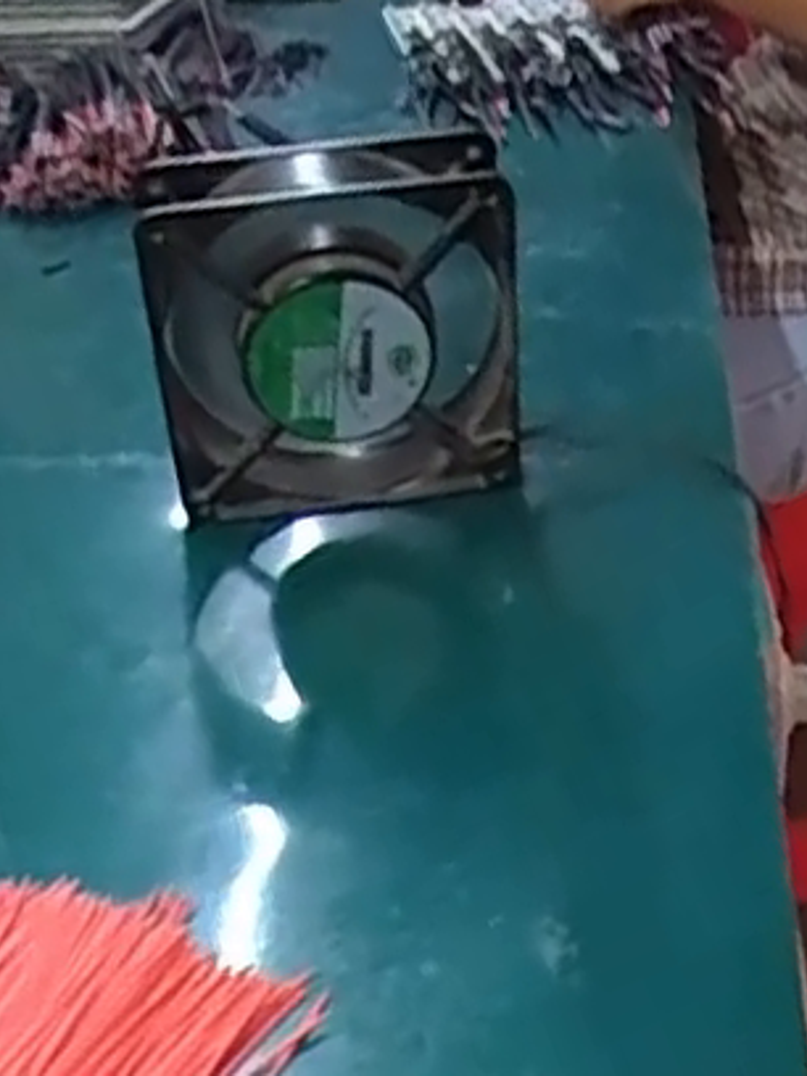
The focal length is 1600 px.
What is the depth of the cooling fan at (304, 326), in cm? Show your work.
Endpoints: (326, 141), (326, 514)
True size ~ 12.6 cm
Size in pixels = 514 - 141 = 373 px
Depth = focal length * true size / size in pixels = 1600 * 12.6 / 373 = 54.0 cm
